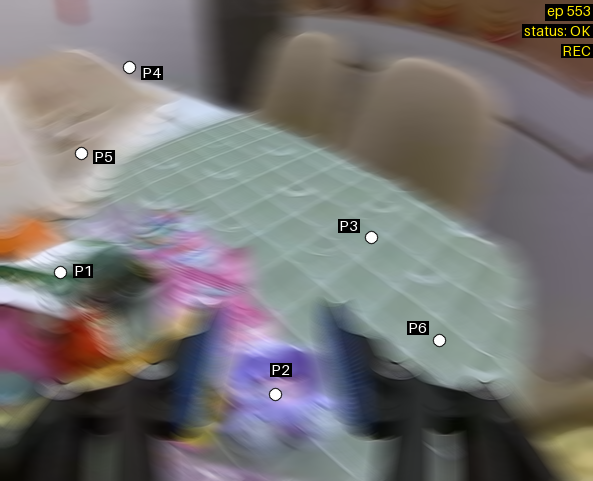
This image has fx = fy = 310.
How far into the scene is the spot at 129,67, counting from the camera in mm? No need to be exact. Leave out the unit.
1502
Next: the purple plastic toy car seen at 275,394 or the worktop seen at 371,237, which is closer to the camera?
purple plastic toy car
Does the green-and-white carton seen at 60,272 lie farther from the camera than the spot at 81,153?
no
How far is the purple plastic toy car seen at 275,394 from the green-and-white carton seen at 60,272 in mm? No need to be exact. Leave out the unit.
152
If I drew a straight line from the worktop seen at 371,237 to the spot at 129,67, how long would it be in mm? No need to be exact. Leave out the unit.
1933
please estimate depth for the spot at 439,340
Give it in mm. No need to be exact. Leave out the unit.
233
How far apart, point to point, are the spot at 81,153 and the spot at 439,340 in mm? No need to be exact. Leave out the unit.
549
